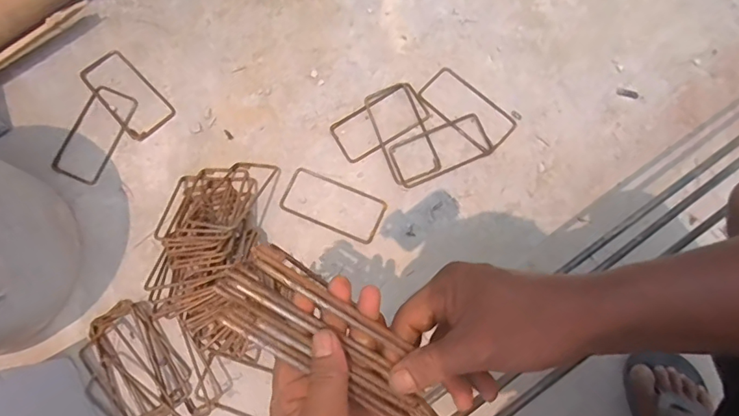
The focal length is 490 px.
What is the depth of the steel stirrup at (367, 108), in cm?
76.3
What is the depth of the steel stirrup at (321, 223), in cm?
73.9
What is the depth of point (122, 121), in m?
0.77
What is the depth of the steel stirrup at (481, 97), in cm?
76.9
